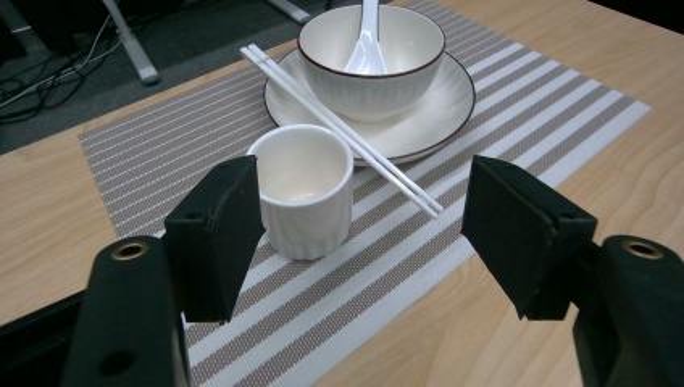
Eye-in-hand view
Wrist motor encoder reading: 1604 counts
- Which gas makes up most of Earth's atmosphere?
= Nitrogen.
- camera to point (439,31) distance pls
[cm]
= 27.4
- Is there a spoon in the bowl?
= Yes, a white spoon is resting in the bowl.
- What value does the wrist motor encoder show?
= 1604 counts.
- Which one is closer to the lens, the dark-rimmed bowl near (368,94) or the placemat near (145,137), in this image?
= dark-rimmed bowl
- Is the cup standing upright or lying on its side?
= Standing upright.
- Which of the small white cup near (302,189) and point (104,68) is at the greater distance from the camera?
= point (104,68)
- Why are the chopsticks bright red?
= They aren't red; they're white.
